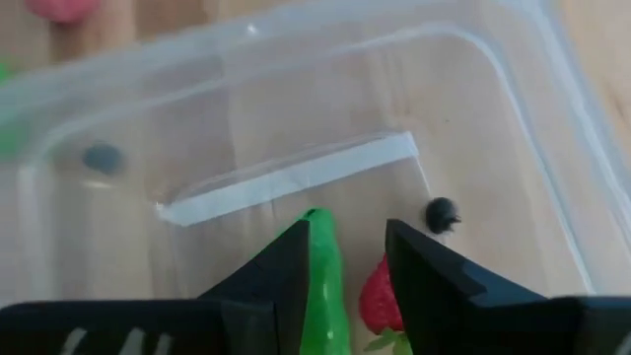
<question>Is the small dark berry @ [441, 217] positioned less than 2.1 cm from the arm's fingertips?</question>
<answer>No</answer>
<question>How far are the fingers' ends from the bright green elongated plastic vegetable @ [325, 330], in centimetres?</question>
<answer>~4.2 cm</answer>
